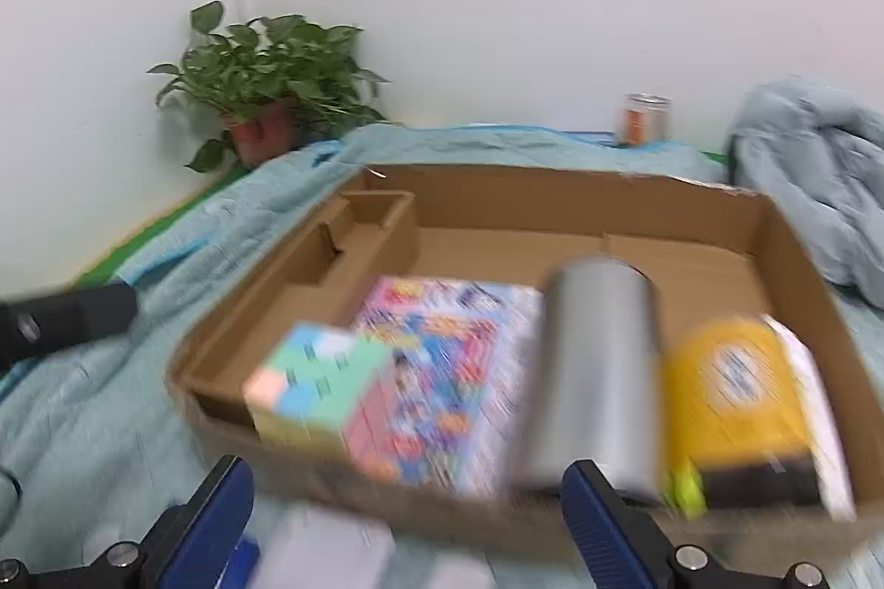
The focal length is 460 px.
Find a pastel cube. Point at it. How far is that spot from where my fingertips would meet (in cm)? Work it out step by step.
Where the fingertips would meet: pixel (406, 461), depth ≈ 12.9 cm
Pastel cube: pixel (321, 392), depth ≈ 21.5 cm
Forward = object depth - fingertip depth = 21.5 - 12.9 = 8.6 cm
Right of the fingertips ≈ -4.0 cm
Down from the fingertips ≈ -0.9 cm
Straight-line distance = sqrt(forward^2 + right^2 + down^2) = sqrt(8.6^2 + (-4.0)^2 + (-0.9)^2) = 9.5 cm
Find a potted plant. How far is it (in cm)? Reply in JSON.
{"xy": [281, 82], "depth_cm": 73.4}
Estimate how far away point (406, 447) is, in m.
0.249
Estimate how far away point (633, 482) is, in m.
0.159
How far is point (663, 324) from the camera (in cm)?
33.6
